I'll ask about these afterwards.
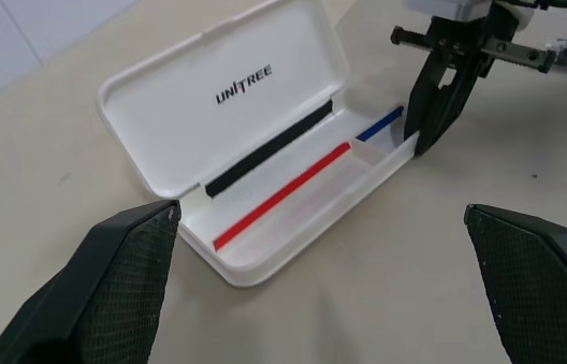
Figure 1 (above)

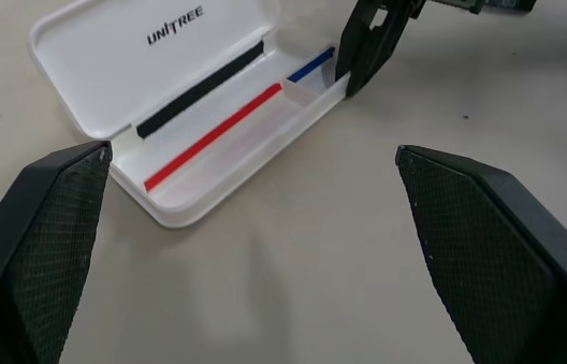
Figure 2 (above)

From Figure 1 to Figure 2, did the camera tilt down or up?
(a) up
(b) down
b
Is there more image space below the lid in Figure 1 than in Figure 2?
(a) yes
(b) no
b
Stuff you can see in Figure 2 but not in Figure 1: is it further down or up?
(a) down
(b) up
a
